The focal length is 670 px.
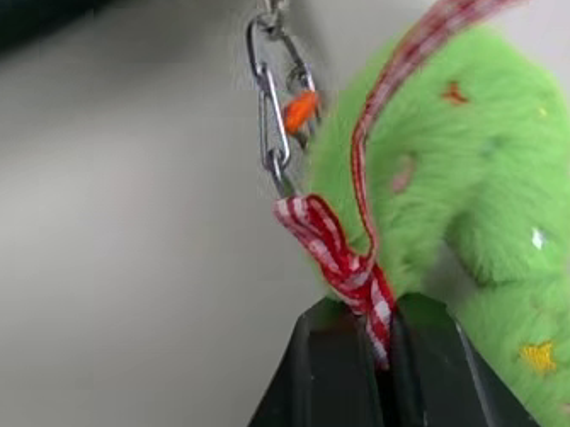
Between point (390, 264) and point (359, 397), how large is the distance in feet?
0.095

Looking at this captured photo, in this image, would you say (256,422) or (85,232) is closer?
(256,422)

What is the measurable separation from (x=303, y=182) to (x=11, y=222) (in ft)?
0.155

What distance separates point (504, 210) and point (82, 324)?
0.069 meters

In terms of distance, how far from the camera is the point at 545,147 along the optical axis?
4.26 inches

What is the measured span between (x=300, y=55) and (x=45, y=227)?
0.167 feet

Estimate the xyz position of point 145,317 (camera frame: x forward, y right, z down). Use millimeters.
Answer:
(108, -22, 17)

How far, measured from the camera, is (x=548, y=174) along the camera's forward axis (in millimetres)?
108

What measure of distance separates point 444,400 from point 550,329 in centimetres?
4.5

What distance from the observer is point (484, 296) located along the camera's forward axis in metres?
0.104

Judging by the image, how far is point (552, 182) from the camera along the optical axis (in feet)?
0.355

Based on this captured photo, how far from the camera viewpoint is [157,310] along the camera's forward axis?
10.8 centimetres

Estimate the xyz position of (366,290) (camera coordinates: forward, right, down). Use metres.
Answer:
(0.082, 0.010, 0.009)

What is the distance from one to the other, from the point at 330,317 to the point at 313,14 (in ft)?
0.200

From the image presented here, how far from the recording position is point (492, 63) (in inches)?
4.28

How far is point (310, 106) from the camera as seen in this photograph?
109mm

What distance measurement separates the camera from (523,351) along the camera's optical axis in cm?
10.2

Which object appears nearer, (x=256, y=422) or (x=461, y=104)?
(x=256, y=422)

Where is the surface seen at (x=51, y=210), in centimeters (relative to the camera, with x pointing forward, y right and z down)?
(10.9, -3.7, 0.0)

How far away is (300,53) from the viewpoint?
0.381 feet

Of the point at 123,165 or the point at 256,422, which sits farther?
the point at 123,165
